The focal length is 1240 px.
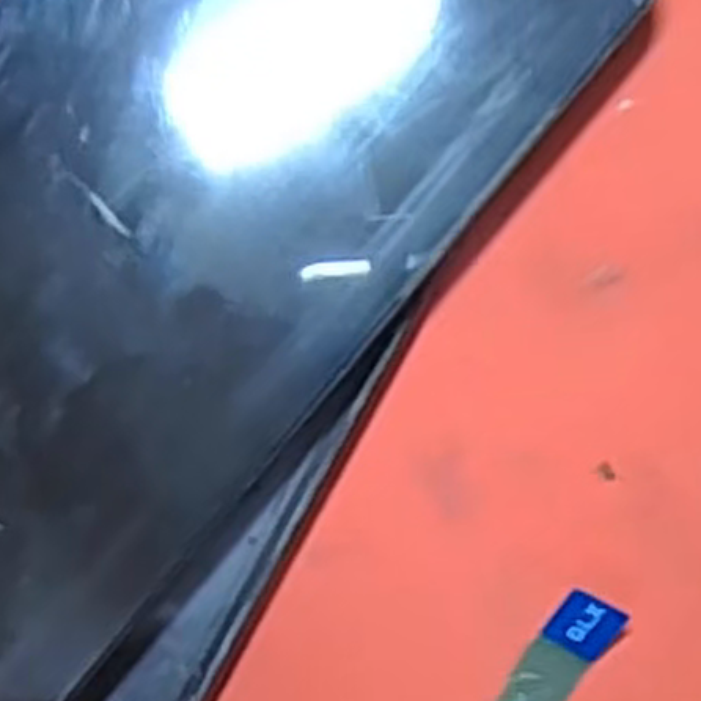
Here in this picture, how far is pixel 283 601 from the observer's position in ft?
0.61

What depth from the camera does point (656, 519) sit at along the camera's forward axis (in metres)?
0.19

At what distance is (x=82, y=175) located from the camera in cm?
17.5

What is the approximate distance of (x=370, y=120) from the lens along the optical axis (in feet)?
0.57

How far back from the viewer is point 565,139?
0.19 m

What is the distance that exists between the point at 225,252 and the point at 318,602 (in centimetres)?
5.5

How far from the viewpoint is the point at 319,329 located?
0.17m

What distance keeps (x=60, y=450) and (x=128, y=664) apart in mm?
37

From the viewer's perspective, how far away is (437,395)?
0.19m

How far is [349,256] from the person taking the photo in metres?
0.17

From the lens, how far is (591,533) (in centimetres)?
18.6

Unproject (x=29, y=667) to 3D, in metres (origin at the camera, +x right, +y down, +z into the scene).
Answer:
(-0.046, 0.046, 0.175)

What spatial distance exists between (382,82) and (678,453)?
0.228 ft

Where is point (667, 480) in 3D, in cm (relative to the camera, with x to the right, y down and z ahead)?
(4.7, 1.9, 18.6)

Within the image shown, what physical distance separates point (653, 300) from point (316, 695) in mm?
78

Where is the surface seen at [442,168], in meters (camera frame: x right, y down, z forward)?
(0.013, -0.025, 0.173)

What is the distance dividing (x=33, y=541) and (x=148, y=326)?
35mm
